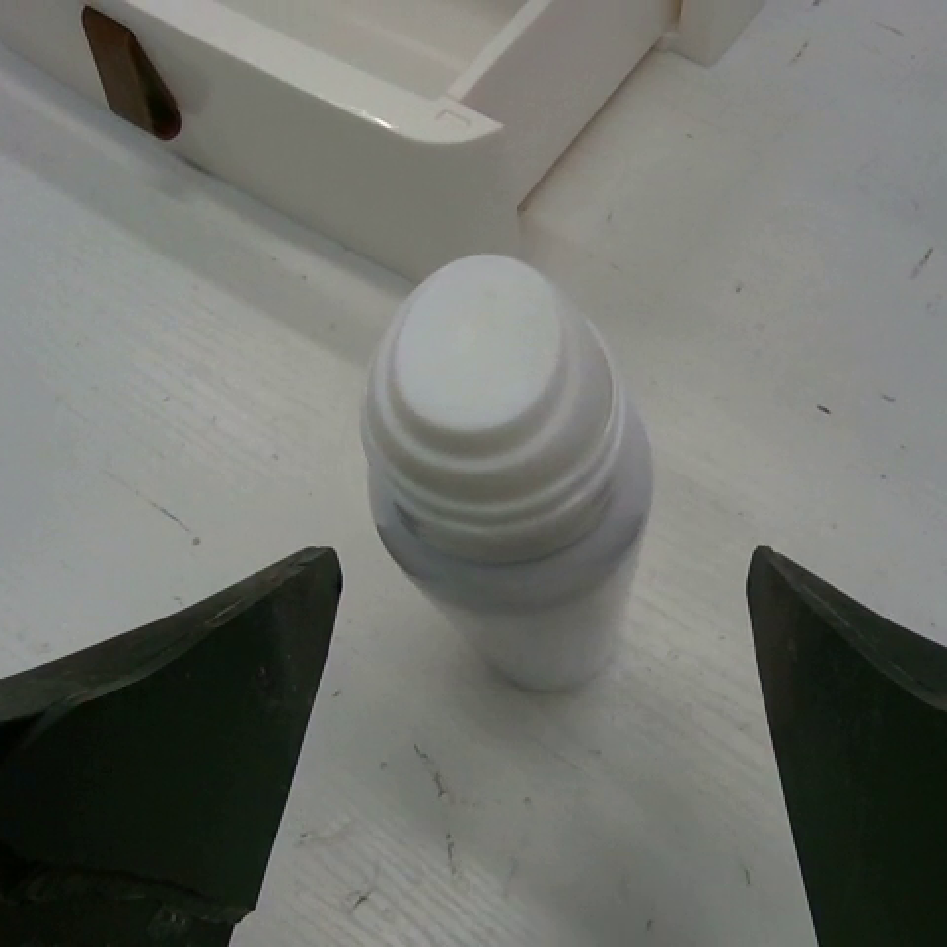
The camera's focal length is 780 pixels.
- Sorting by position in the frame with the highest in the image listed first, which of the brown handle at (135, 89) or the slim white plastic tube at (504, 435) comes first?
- the brown handle
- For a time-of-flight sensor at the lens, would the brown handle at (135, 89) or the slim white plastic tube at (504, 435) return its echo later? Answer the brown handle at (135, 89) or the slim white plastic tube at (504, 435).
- the brown handle
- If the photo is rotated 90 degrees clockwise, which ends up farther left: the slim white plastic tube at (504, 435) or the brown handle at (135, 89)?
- the slim white plastic tube
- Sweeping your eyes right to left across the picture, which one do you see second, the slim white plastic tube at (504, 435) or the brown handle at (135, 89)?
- the brown handle
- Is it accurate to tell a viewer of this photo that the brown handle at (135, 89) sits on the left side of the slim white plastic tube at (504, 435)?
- yes
